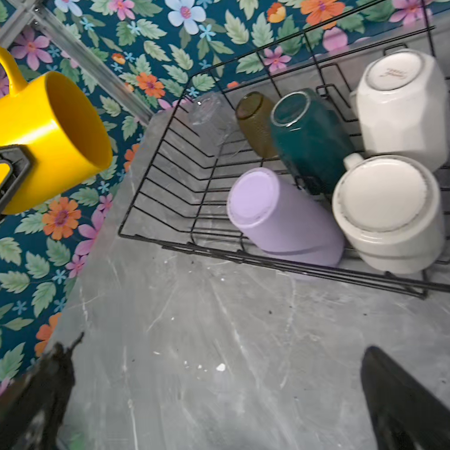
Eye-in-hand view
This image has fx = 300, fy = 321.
A vertical partition drawn in the image halfway between the white mug @ <385, 203> and the yellow mug @ <46, 118> splits the picture in two. Which part holds the white mug @ <385, 203>: left or right? right
A curtain drawn across the picture starting from the right side would cover which first, the yellow mug @ <46, 118> or the lilac tumbler @ <276, 214>? the lilac tumbler
Suppose the image is a map with north at the top. Is the yellow mug @ <46, 118> north of the white mug @ <385, 203>? yes
On a slide of this picture viewed from its reverse side, which way from the lilac tumbler @ <276, 214> is the white mug @ <385, 203>, right or left? left
